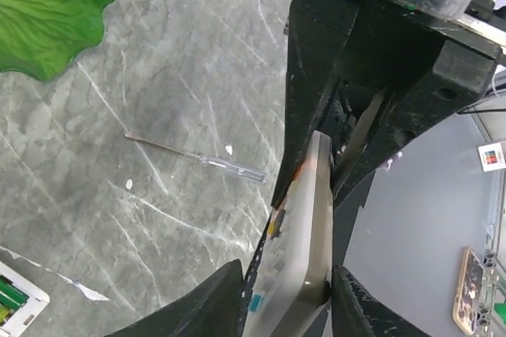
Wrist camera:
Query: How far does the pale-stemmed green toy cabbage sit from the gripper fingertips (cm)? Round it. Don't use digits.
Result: twenty-two centimetres
